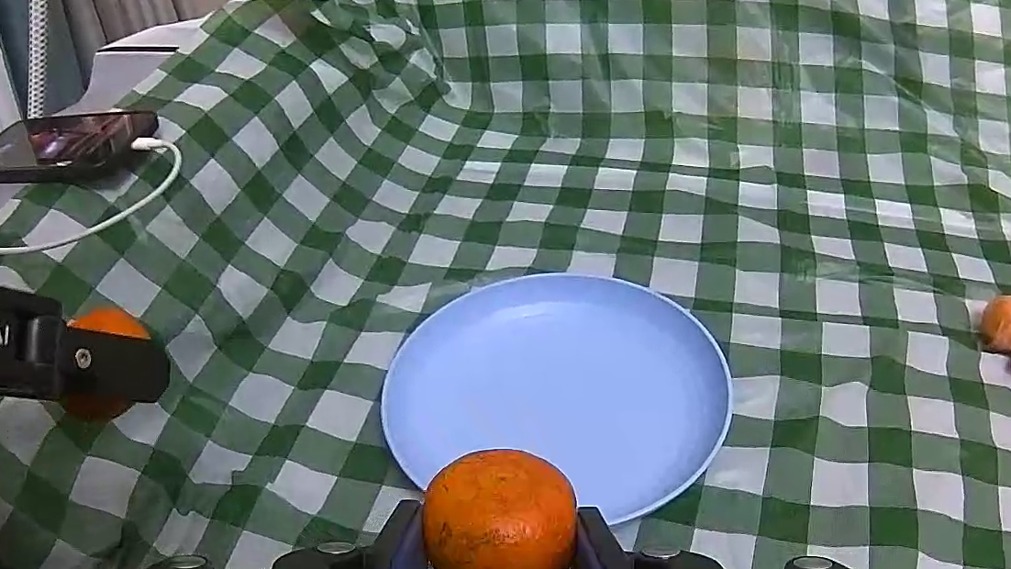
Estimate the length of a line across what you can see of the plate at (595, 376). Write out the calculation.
Actual size: about 20.2 cm
Opposite edges: (394, 359), (728, 423)
Size in the image = sqrt((728 - 394)^2 + (423 - 359)^2) = 340 px
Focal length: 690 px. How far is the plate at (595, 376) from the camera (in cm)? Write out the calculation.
Distance = focal length * actual size / size in the image = 690 * 20.2 / 340 = 41.0 cm
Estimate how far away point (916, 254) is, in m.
0.47
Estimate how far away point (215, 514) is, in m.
0.36
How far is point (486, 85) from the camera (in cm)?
66.1
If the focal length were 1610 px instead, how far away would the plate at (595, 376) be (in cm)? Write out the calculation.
Distance = focal length * actual size / size in the image = 1610 * 20.2 / 340 = 95.7 cm
